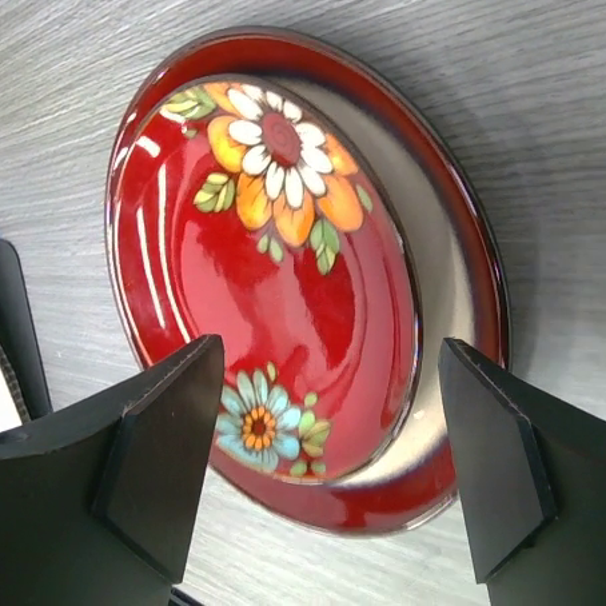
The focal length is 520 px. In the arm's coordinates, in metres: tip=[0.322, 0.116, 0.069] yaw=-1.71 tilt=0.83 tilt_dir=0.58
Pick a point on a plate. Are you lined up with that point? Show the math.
Plate: pixel (258, 238)
Where the gripper would land if lowered straight down: (380, 320)
Error right in the picture ~ -0.056 m
Error up in the picture ~ 0.020 m
Picture right, in the arm's axes = (cos(yaw), sin(yaw)) = (cos(-1.71), sin(-1.71)) = (-0.139, -0.990)
Picture up, in the arm's axes = (-sin(yaw), cos(yaw)) = (0.990, -0.139)
Move = error right * picture right + error up * picture up = -0.056 * (-0.139, -0.990) + 0.020 * (0.990, -0.139) = (0.028, 0.053) m
New position = tip + move = (0.322, 0.116) + (0.028, 0.053) = (0.350, 0.169) m
Length of the move = sqrt(0.028**2 + 0.053**2) = 0.060 m
Lined up (within 0.02 m)? 0.060 >= 0.02, so no
